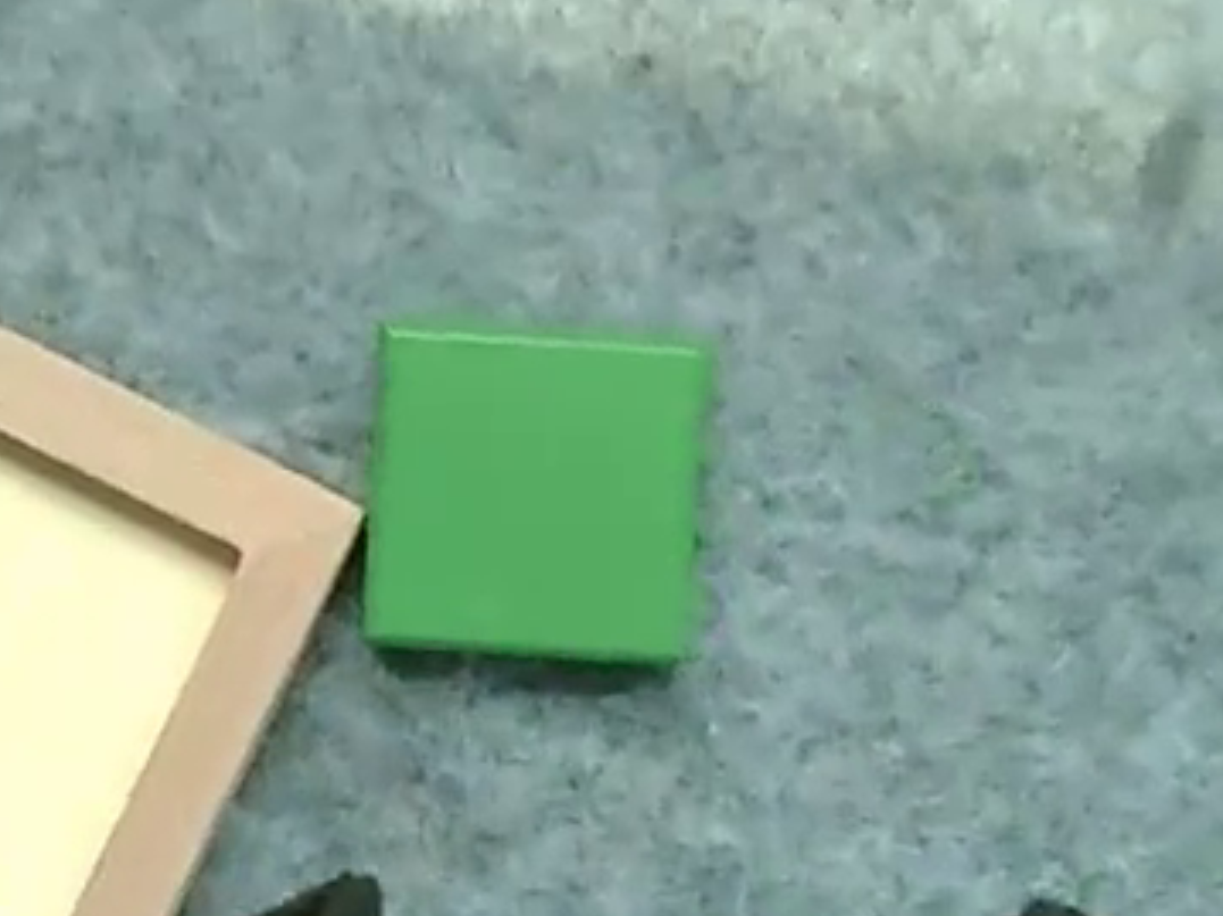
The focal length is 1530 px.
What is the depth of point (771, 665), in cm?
17.5
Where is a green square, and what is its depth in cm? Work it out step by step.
Position in the image: (539, 492)
Endpoints: (367, 486), (701, 508)
Span in pixels = √((701 − 367)² + (508 − 486)²) = 335 px
Physical span ≈ 3.5 cm
Distance = focal length × physical span / span in pixels = 1530 × 3.5 / 335 = 16.0 cm
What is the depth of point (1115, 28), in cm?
16.9
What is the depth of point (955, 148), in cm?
17.0
